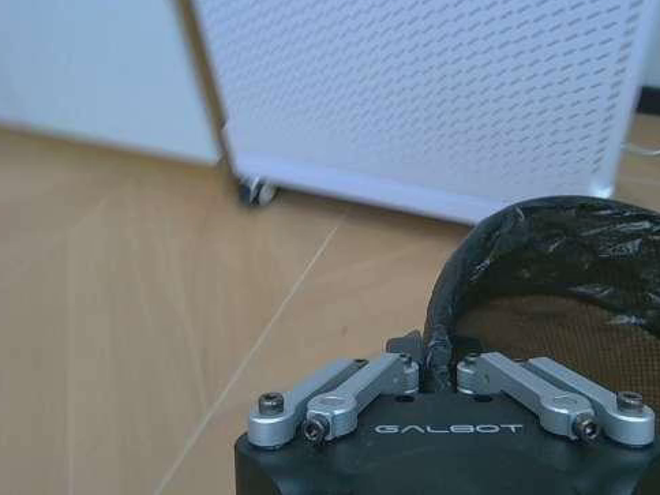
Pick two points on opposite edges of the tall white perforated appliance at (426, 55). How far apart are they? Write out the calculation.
Real span ≈ 52.8 cm
Endpoints: (209, 55), (642, 55)
Span in pixels = 642 - 209 = 433 px
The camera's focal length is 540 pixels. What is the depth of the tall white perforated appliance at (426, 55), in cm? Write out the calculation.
Distance = focal length × real span / span in pixels = 540 × 52.8 / 433 = 65.8 cm
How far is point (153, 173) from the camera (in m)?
0.941
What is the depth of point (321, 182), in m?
0.788
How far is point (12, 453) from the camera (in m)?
0.565
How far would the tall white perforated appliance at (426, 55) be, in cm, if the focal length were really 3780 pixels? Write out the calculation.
Distance = focal length × real span / span in pixels = 3780 × 52.8 / 433 = 460.9 cm
